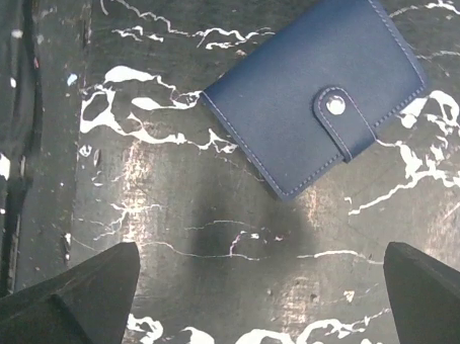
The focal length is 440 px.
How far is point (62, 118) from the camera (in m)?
0.24
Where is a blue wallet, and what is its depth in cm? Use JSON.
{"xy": [302, 101], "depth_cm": 23.2}
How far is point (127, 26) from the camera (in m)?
0.24
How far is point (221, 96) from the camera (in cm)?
23.1
